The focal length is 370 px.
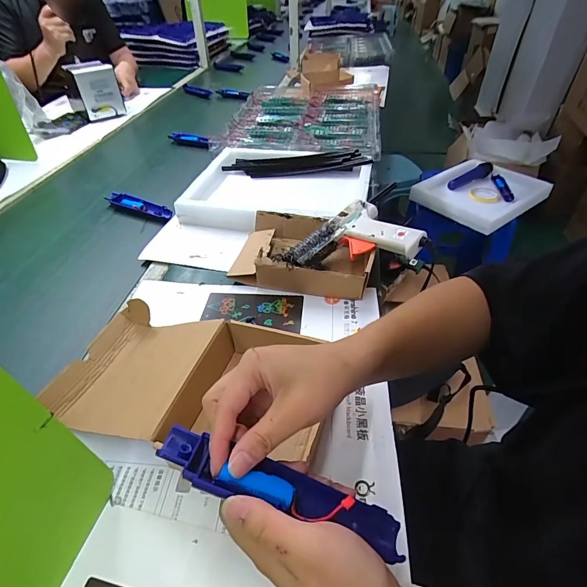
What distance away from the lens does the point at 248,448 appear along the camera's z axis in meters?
0.24

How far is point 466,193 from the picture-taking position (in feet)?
3.53

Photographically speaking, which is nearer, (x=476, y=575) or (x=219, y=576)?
(x=219, y=576)

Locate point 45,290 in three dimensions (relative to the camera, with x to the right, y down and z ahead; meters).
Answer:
(-0.396, -0.005, 0.584)

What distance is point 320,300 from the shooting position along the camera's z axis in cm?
53.8

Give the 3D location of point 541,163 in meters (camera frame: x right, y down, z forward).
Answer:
(1.044, -0.548, 1.539)

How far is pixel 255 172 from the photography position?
31.26 inches

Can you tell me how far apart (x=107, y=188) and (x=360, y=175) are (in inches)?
22.29

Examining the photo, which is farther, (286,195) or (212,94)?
(212,94)

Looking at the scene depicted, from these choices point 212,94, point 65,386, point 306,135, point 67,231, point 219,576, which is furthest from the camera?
point 212,94

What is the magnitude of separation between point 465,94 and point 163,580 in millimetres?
2646

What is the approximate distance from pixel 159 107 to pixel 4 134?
1.501ft

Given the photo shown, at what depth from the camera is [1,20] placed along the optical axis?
1.12 meters

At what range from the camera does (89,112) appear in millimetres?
1080

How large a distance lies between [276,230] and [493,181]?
2.623ft

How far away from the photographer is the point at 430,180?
3.642 ft

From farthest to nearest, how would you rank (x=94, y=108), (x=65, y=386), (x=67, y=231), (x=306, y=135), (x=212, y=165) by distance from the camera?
(x=94, y=108) > (x=306, y=135) > (x=212, y=165) > (x=67, y=231) > (x=65, y=386)

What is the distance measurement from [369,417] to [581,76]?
5.705 feet

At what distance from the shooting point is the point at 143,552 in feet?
1.04

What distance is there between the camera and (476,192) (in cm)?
106.8

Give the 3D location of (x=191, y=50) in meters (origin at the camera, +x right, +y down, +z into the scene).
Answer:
(-0.421, -1.000, 1.503)

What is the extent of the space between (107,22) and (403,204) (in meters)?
1.27
